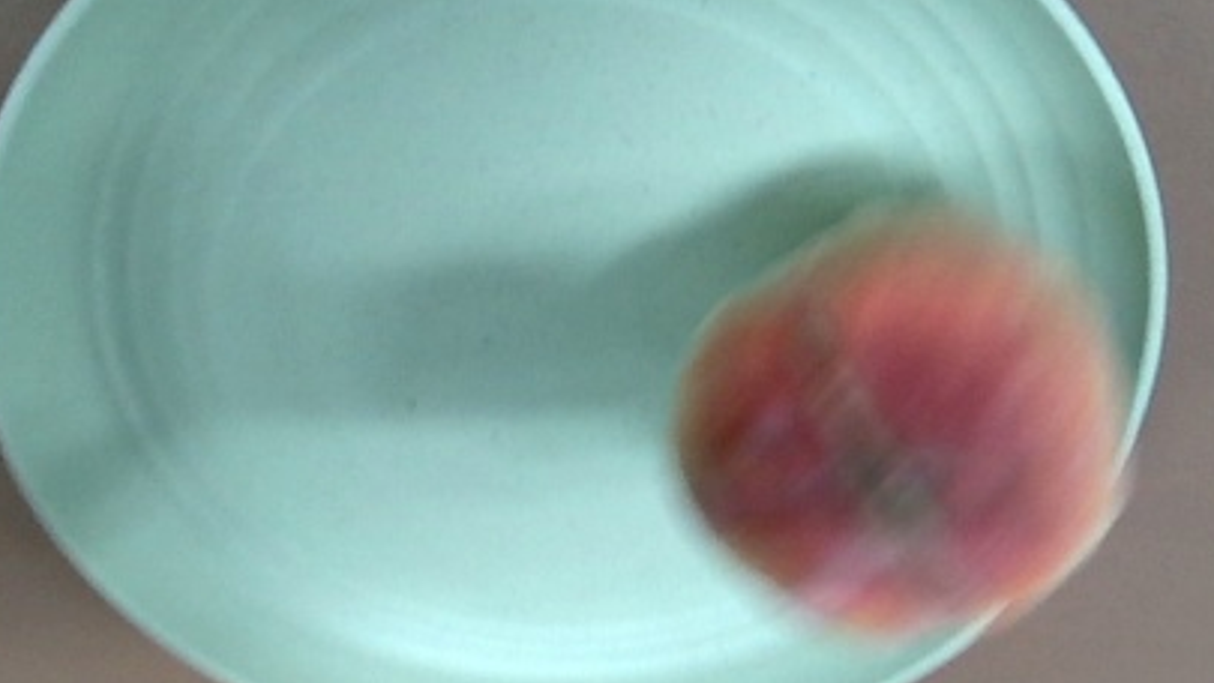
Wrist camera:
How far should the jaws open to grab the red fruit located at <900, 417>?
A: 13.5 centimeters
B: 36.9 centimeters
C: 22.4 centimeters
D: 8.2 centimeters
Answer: D
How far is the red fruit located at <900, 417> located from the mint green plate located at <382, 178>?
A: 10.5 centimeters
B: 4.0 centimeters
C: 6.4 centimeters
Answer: A
